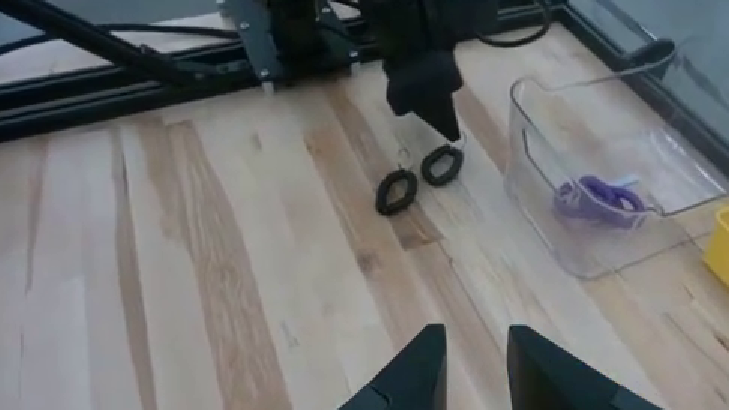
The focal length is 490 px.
(1) Consider two statements: the black spring keychain at (401, 177) is to the right of the purple keychain at (603, 208), and the black spring keychain at (401, 177) is to the left of the purple keychain at (603, 208). Which statement holds, the first claim or the second claim?
Solution: The second claim
(2) Suppose a caption reads 'the black spring keychain at (401, 177) appears on the right side of the purple keychain at (603, 208)'. Is the caption correct?
Solution: No
